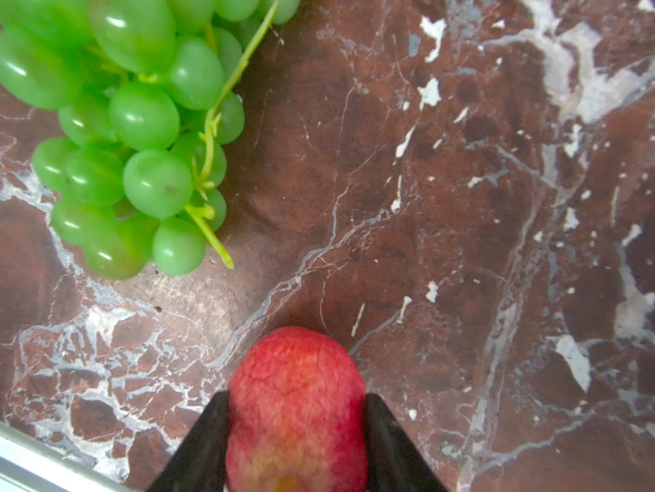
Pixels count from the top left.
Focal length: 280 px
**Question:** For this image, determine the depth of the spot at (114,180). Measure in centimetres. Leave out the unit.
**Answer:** 8.2

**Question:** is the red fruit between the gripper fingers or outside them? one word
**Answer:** Between

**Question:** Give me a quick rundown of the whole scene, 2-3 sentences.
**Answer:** A bunch of green grapes lies at the top left on a brown, marble-look surface with white and grey veins. At the bottom, a red fruit with a yellowish patch sits between two dark gripper fingers. A pale, metallic-looking edge shows in the bottom left corner.

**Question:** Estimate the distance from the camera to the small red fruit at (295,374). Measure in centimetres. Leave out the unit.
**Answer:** 8.4

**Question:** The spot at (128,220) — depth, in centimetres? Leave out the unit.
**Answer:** 8.4

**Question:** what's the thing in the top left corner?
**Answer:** It's a bunch of green grapes.

